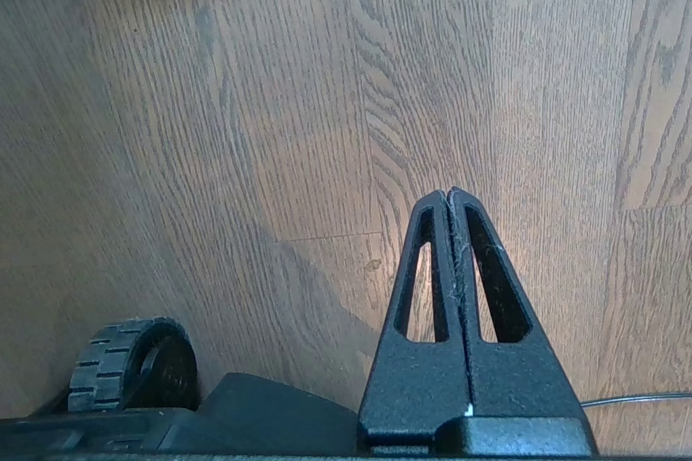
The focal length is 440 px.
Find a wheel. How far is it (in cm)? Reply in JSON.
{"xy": [129, 362], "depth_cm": 42.4}
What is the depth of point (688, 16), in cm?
38.4
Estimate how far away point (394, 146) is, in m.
0.434
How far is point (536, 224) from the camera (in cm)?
46.2
